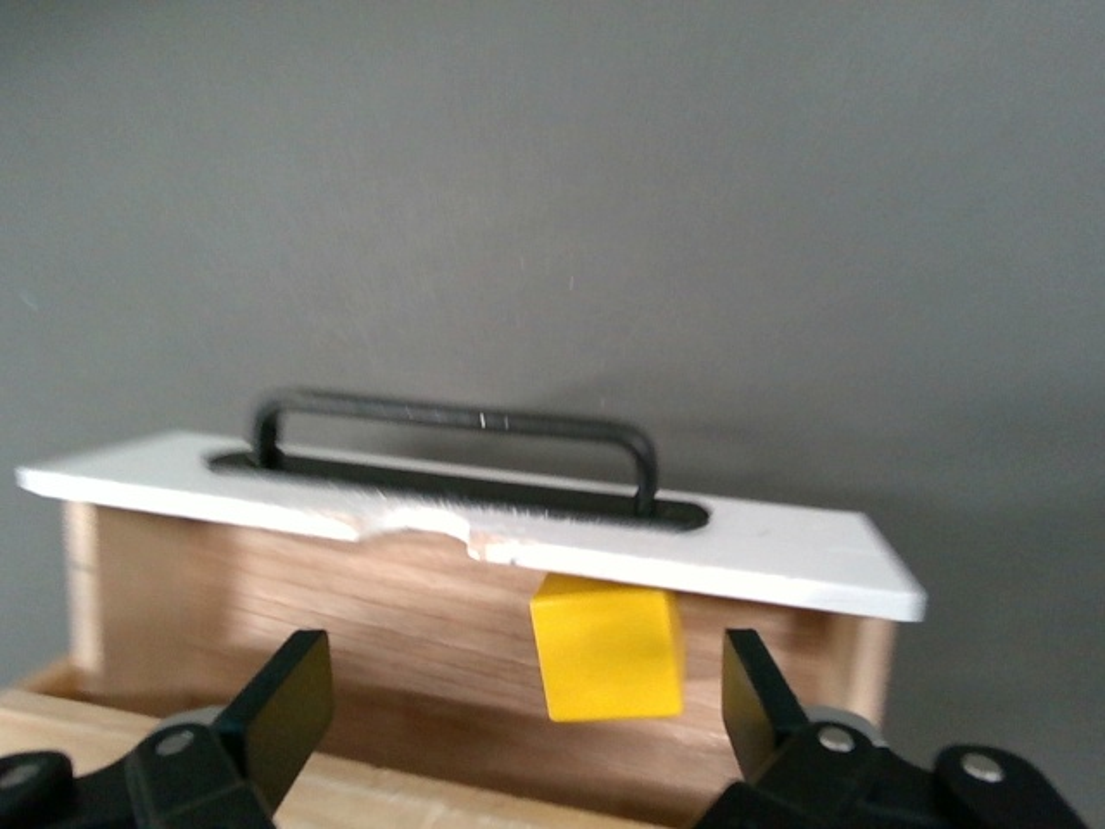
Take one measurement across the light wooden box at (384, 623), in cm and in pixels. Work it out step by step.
Real size ≈ 34.2 cm
Opposite edges: (70, 585), (884, 684)
Size in the image = √((884 - 70)² + (684 - 585)²) = 820 px
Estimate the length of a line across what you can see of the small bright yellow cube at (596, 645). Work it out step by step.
Real size ≈ 5.4 cm
Opposite edges: (538, 649), (681, 641)
Size in the image = √((681 - 538)² + (649 - 641)²) = 143 px
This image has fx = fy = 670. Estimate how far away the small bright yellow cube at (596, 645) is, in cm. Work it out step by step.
Depth = focal length · real size / size in the image = 670 · 5.4 / 143 = 25.3 cm
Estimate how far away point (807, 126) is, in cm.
35.1
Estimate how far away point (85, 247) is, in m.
0.440
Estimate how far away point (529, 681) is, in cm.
30.5
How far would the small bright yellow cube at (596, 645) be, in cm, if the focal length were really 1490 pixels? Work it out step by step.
Depth = focal length · real size / size in the image = 1490 · 5.4 / 143 = 56.3 cm
